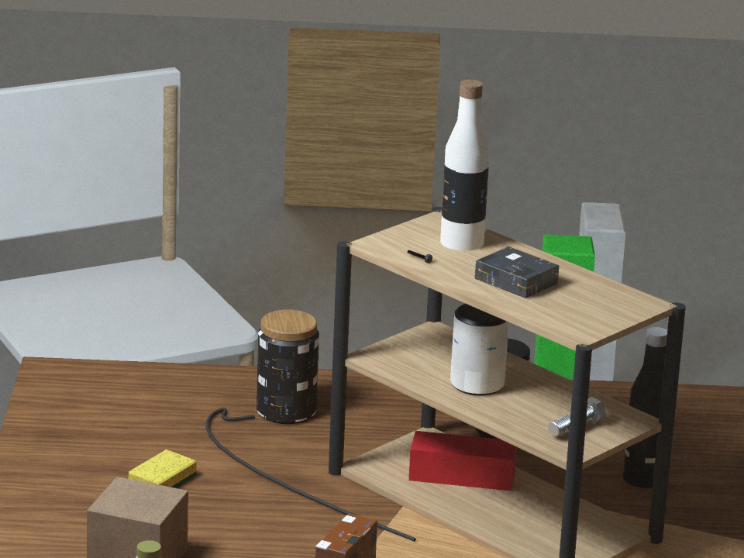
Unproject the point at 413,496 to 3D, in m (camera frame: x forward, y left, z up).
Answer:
(3.648, -0.058, -0.302)

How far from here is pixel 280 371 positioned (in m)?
3.82

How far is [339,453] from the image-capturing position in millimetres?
3702

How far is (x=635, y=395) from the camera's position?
144.73 inches

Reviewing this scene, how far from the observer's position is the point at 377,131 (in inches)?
257.45

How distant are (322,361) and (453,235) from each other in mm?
2272

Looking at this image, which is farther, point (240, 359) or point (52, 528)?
point (240, 359)

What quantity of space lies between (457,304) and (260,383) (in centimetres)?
230.4

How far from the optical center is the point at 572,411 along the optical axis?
3.35m

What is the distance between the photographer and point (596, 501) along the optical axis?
368.1 cm

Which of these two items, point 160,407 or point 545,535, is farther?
point 160,407

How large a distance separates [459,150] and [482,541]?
20.76 inches

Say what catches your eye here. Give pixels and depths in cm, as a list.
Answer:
- block [462,460]: 366.5 cm
- jar [287,366]: 381.1 cm

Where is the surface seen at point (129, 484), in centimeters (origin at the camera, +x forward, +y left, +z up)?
(348.1, 32.2, -27.3)

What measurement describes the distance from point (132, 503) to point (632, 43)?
470.3 cm

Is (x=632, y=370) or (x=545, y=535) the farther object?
(x=632, y=370)

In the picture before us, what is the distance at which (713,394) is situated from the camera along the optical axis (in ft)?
13.13

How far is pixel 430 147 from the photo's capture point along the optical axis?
258.08 inches
